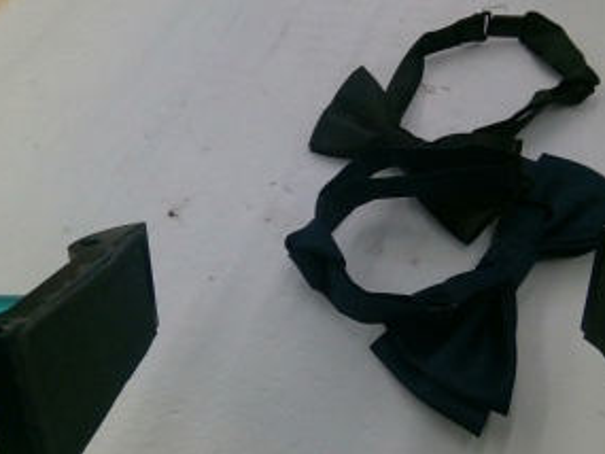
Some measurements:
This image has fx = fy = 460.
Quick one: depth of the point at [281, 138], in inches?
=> Around 9.4 in.
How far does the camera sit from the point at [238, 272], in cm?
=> Around 20.7 cm.
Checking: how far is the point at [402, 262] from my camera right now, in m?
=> Around 0.193 m.
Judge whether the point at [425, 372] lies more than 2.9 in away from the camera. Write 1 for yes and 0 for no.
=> 1
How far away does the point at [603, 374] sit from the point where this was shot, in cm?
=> Around 15.8 cm.
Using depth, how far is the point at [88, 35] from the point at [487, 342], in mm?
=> Around 319 mm.
